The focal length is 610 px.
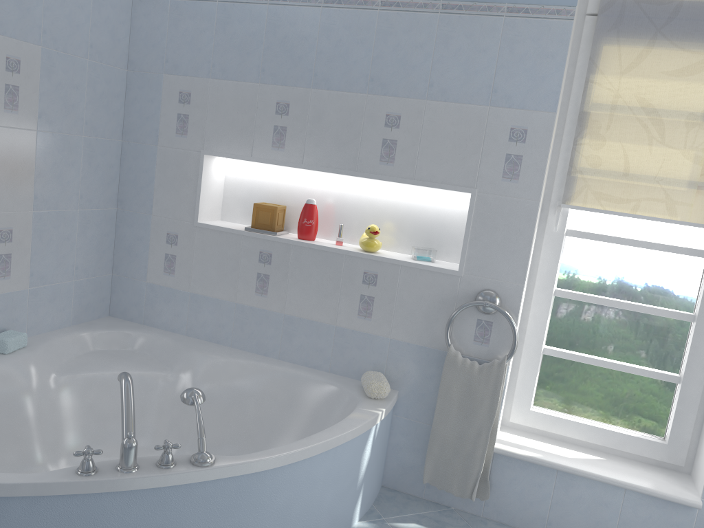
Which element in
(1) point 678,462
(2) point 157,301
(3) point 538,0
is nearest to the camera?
(3) point 538,0

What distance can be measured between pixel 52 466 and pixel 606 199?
243 cm

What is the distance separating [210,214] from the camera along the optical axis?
2955 mm

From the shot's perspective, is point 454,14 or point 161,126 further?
point 161,126

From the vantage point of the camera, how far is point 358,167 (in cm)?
258

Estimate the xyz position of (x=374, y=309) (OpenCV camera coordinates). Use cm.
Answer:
(10, 20, 262)

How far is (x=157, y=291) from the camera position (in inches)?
118

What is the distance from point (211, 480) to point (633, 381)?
1717mm

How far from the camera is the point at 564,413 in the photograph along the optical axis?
8.52ft

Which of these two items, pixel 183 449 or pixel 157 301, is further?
pixel 157 301

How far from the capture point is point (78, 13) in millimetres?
2584

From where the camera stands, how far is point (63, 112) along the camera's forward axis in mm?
2608

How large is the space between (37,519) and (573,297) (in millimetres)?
2050

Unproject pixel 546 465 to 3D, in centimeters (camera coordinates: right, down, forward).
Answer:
(77, 79, 240)

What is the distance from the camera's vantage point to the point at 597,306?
8.22 feet

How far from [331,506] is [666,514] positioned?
4.18ft

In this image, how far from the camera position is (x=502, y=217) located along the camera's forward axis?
240cm

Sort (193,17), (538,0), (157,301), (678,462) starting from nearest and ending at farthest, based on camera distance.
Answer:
(538,0), (678,462), (193,17), (157,301)

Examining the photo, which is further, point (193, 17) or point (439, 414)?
point (193, 17)

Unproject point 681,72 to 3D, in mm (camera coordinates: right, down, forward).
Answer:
(1236, -718, 2287)

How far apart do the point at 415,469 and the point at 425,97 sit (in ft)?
5.15

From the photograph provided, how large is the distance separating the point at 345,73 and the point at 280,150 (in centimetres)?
44

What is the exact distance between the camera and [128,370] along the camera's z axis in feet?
8.75
